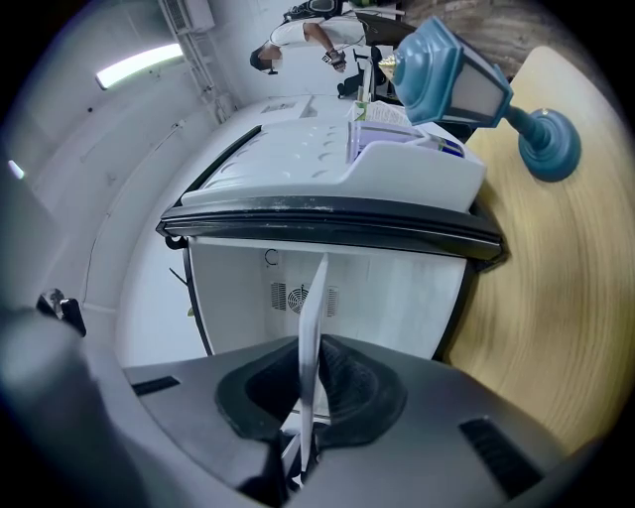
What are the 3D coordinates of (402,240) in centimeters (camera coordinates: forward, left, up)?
(12.8, -7.8, 1.7)

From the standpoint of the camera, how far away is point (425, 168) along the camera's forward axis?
0.09 meters

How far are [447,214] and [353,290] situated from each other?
30.9 cm

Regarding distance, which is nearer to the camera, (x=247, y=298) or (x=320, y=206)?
(x=320, y=206)

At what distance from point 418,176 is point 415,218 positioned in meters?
0.04

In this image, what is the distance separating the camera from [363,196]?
12.4 centimetres

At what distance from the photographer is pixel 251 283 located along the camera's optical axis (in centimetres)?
38.2

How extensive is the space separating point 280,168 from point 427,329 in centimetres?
32.7

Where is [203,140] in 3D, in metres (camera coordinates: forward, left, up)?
(1.316, 1.422, 1.474)

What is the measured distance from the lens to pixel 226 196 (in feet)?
0.48

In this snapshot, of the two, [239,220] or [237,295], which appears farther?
[237,295]

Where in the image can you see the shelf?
[310, 337]

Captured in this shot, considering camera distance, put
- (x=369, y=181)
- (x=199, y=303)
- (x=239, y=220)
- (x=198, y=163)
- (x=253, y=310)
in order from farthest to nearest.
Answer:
1. (x=198, y=163)
2. (x=253, y=310)
3. (x=199, y=303)
4. (x=239, y=220)
5. (x=369, y=181)

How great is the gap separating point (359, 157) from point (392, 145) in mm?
27

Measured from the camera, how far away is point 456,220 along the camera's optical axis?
10.6 centimetres

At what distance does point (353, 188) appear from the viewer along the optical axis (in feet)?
0.40

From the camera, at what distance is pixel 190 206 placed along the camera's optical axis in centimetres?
15.4

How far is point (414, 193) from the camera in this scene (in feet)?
0.37
